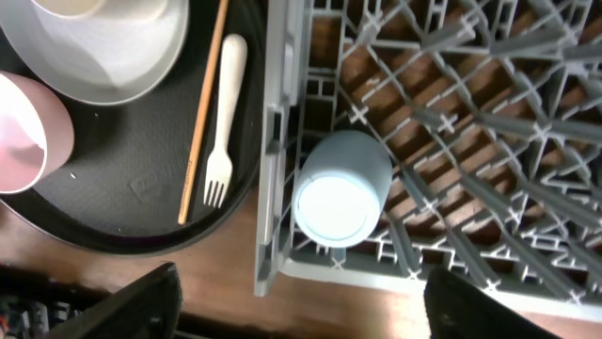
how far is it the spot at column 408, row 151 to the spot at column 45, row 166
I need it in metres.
About 0.341 m apart.
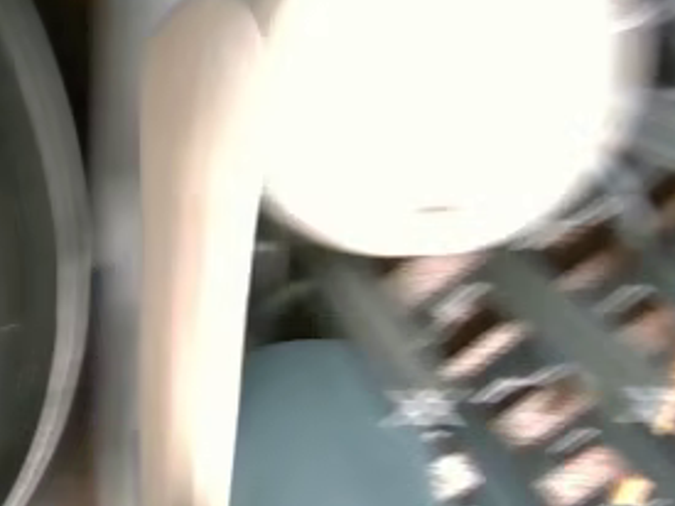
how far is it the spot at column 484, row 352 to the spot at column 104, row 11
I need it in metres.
About 0.161 m apart.
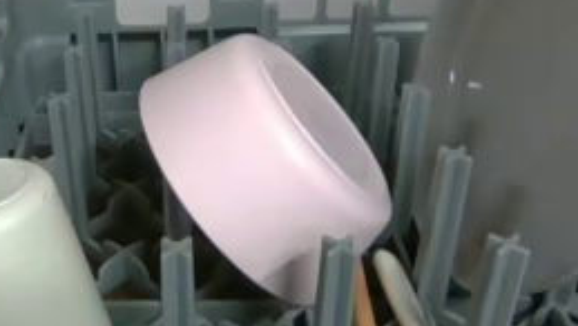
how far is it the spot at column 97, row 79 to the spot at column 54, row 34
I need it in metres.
About 0.045 m apart.
